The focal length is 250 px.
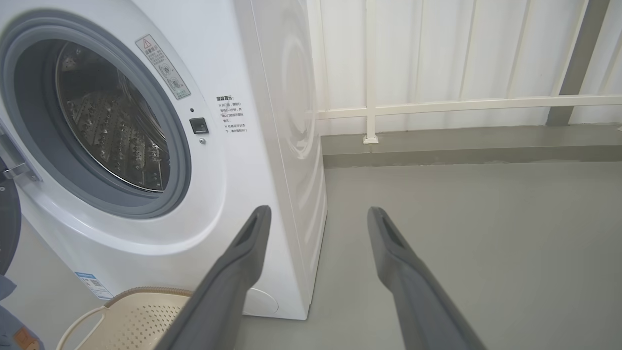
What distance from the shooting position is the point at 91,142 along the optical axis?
1.717ft

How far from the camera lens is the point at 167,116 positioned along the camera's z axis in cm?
35.2

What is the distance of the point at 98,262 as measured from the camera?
1.760 ft

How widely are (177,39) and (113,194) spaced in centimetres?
37.7

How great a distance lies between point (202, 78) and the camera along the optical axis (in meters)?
0.300

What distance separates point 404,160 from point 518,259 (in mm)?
611

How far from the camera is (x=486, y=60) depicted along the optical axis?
1058 millimetres

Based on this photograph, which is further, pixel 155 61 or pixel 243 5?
pixel 155 61

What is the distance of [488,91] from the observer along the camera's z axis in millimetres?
1111

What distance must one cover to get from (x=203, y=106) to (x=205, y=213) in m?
0.190

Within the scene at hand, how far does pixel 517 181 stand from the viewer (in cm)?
92.5

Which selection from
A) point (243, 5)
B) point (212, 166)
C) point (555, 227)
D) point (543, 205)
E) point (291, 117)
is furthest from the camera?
point (543, 205)

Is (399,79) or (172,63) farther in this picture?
(399,79)

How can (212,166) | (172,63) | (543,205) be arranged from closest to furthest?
1. (172,63)
2. (212,166)
3. (543,205)

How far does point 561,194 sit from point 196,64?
1.167 metres

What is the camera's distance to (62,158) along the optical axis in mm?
460

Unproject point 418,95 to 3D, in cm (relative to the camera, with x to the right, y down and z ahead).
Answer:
(50.3, -37.1, 116.8)

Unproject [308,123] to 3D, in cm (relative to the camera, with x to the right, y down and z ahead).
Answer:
(-0.7, -12.5, 60.7)

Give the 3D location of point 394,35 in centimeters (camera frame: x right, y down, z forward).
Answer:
(36.2, -60.4, 109.4)

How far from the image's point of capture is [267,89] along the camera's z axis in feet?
1.117

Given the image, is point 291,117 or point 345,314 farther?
point 345,314

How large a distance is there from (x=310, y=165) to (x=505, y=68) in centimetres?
104.9

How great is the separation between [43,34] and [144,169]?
292 mm
